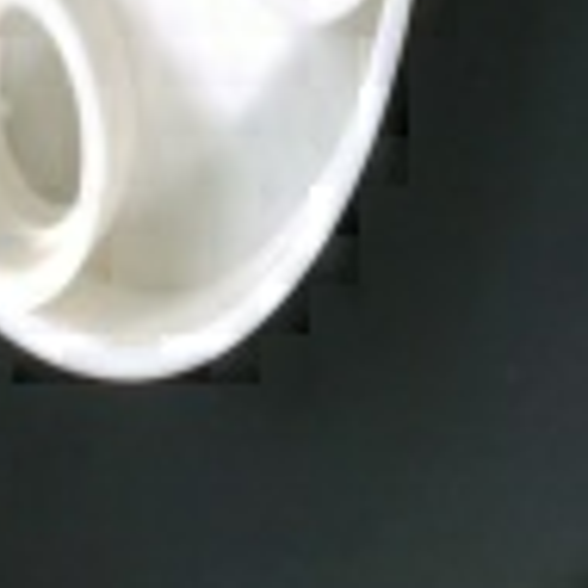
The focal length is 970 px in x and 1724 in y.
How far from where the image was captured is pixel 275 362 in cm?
19.3

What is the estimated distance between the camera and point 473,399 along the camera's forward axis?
189mm

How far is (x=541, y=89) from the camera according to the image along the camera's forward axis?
0.586ft

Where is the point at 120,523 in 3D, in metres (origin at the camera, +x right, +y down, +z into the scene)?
(-0.036, 0.027, 0.202)

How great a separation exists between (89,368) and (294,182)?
0.041m

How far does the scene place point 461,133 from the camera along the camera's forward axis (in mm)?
181

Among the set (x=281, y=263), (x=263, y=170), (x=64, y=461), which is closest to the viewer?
(x=281, y=263)

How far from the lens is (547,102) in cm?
17.9

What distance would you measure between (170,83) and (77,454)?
0.050m

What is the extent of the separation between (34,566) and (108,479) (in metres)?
0.021

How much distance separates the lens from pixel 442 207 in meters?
0.184

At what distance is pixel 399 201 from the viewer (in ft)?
0.607

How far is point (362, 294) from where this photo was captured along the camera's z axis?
189mm

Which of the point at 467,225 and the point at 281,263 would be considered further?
the point at 467,225

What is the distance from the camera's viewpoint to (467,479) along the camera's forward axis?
191 mm

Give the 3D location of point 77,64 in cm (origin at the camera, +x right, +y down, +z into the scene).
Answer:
(-3.5, -2.1, 16.0)

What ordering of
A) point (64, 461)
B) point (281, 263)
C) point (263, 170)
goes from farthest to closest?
1. point (64, 461)
2. point (263, 170)
3. point (281, 263)

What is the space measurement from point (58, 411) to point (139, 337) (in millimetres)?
42

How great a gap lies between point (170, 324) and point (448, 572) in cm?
6.6

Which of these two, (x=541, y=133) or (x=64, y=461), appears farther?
(x=64, y=461)

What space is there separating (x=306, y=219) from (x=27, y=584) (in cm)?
8.5

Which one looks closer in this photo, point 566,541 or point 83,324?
point 83,324

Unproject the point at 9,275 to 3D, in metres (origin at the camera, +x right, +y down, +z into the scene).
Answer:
(-0.047, -0.002, 0.165)
